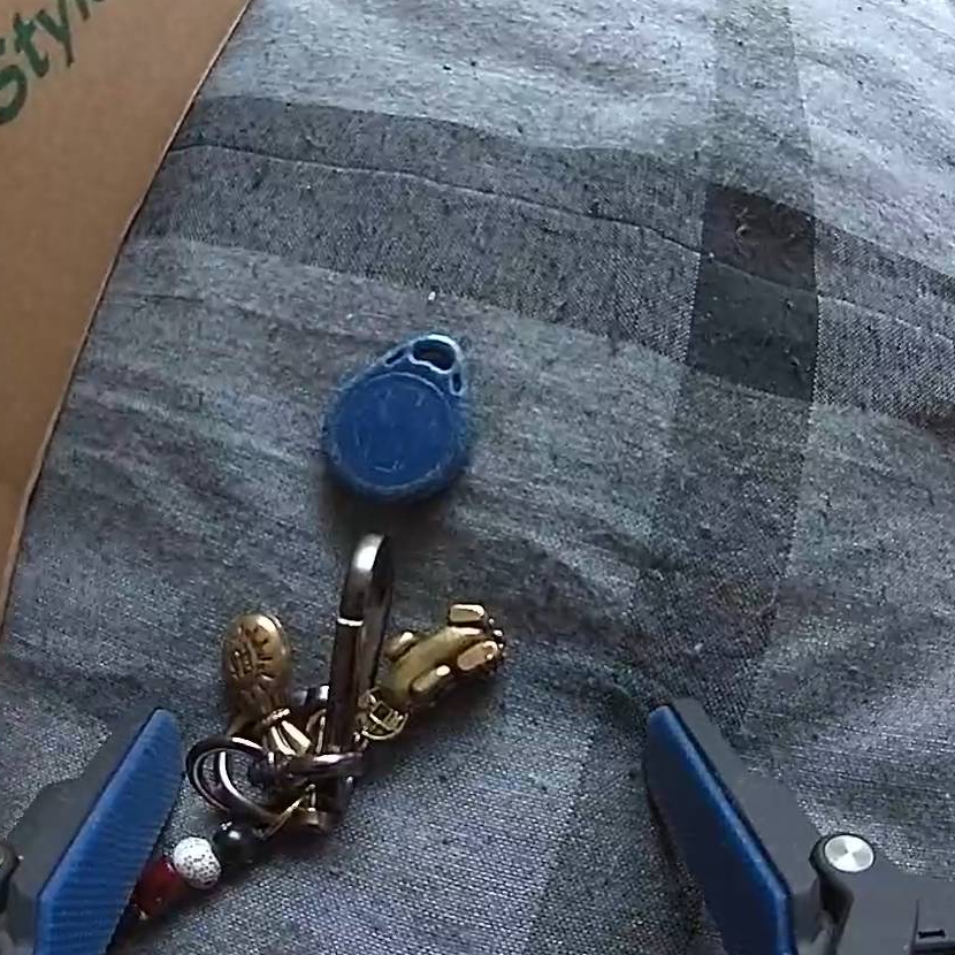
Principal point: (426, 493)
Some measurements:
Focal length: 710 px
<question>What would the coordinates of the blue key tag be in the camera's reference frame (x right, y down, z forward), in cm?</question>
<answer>(-0.3, -1.7, 12.3)</answer>
